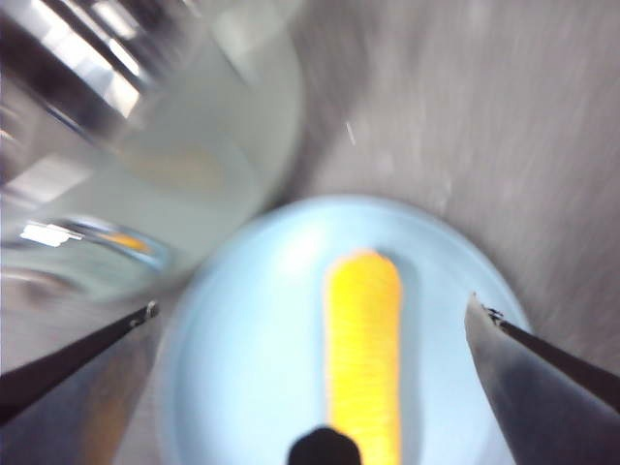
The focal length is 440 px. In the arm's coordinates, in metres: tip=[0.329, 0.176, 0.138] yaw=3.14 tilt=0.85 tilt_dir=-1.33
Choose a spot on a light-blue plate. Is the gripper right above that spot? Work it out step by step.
Light-blue plate: at (244, 391)
Going straight down, the gripper lands at: (362, 361)
Error right in the picture ≈ -0.076 m
Error up in the picture ≈ -0.008 m
Picture right, in the arm's axes = (cos(yaw), sin(yaw)) = (cos(3.14), sin(3.14)) = (-1.000, 0.002)
Picture up, in the arm's axes = (-sin(yaw), cos(yaw)) = (-0.002, -1.000)
Move = error right · picture right + error up · picture up = -0.076 · (-1.000, 0.002) + (-0.008) · (-0.002, -1.000) = (0.076, 0.008) m
Target = tip + move = (0.329, 0.176) + (0.076, 0.008) = (0.405, 0.184) m
Distance to move = √(0.076² + 0.008²) = 0.076 m
Lined up (within 0.02 m)? 0.076 ≥ 0.02, so no
